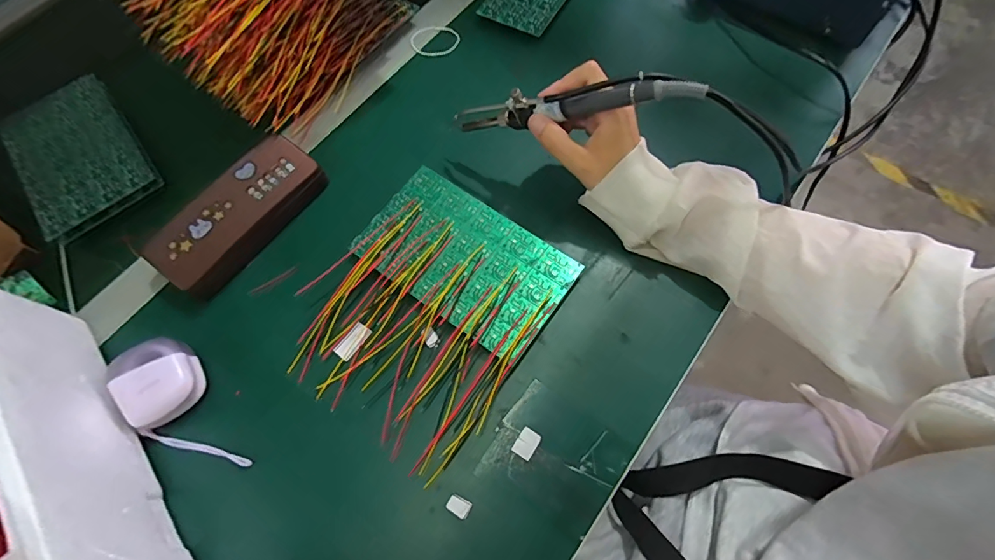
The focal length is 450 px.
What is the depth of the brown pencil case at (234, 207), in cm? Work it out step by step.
Edge pixels: (169, 282), (307, 153)
Actual size parallel to the image plane ≈ 16.3 cm
Size in the image = √((307 - 169)² + (282 - 153)²) = 189 px
Depth = focal length · actual size / size in the image = 450 · 16.3 / 189 = 38.8 cm
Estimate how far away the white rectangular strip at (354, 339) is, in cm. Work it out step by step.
Edge pixels: (366, 326), (339, 357)
Actual size parallel to the image plane ≈ 3.4 cm
Size in the image = √((366 - 339)² + (357 - 326)²) = 41 px
Depth = focal length · actual size / size in the image = 450 · 3.4 / 41 = 37.3 cm
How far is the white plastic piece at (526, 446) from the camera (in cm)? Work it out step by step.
Edge pixels: (534, 431), (519, 456)
Actual size parallel to the image plane ≈ 2.2 cm
Size in the image = √((534 - 519)² + (456 - 431)²) = 29 px
Depth = focal length · actual size / size in the image = 450 · 2.2 / 29 = 34.1 cm
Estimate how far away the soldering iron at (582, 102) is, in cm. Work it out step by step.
Edge pixels: (456, 116), (707, 86)
Actual size parallel to the image plane ≈ 19.0 cm
Size in the image = √((707 - 456)² + (116 - 86)²) = 253 px
Depth = focal length · actual size / size in the image = 450 · 19.0 / 253 = 33.8 cm
